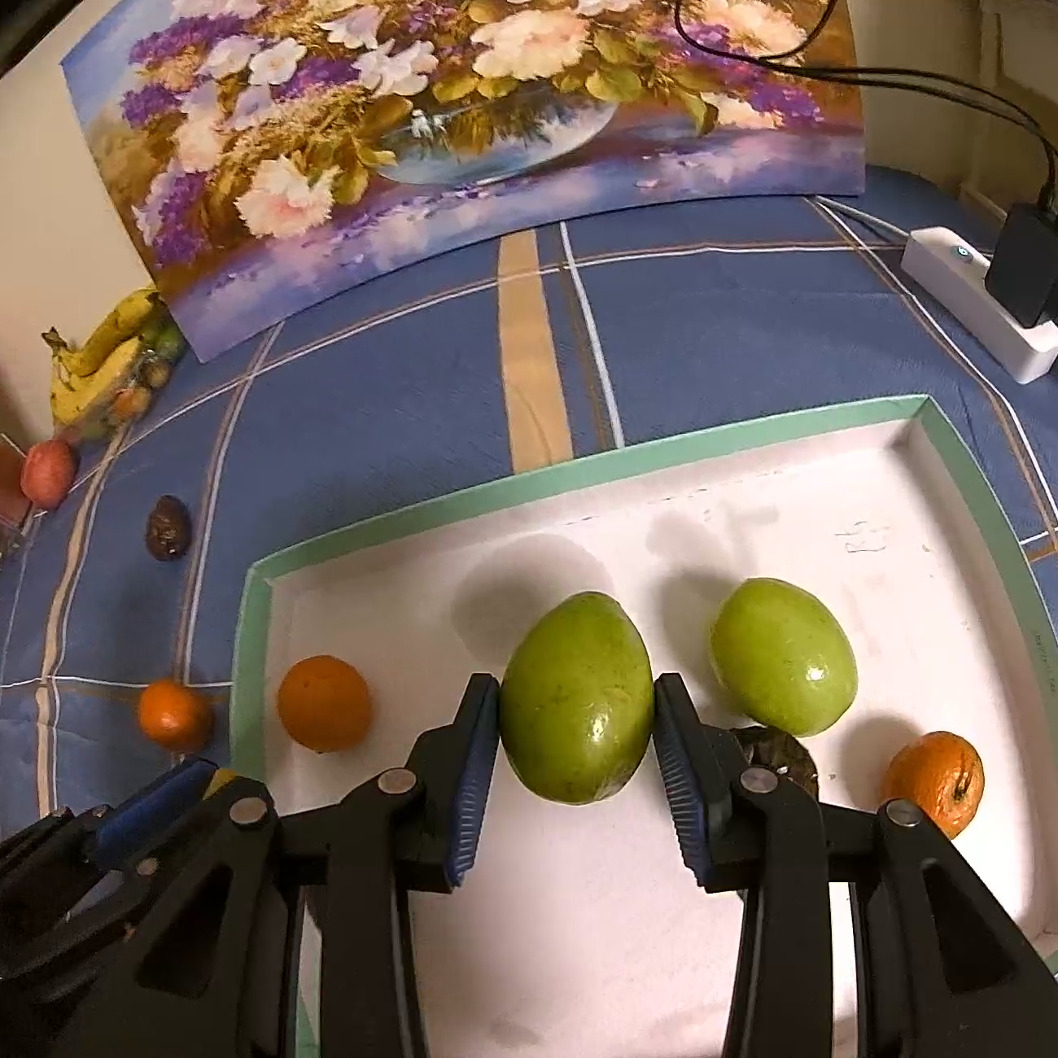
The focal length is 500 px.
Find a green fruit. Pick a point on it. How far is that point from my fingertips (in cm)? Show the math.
Where the fingertips would meet: pixel (575, 696), depth ≈ 12.9 cm
Green fruit: pixel (574, 688), depth ≈ 10.0 cm
Forward = object depth − fingertip depth = 10.0 − 12.9 = -2.9 cm
Right of the fingertips ≈ 0.0 cm
Down from the fingertips ≈ -1.0 cm
Total distance = √(forward² + right² + down²) = √((-2.9)² + 0.0² + (-1.0)²) = 3.1 cm
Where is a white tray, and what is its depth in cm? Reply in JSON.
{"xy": [579, 938], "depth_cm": 12.3}
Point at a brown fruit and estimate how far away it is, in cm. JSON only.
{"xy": [321, 699], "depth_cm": 14.6}
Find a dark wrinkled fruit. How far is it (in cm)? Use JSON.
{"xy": [168, 534], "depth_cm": 21.2}
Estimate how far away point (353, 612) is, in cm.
18.7
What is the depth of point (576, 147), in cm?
24.7
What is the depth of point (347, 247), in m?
0.28
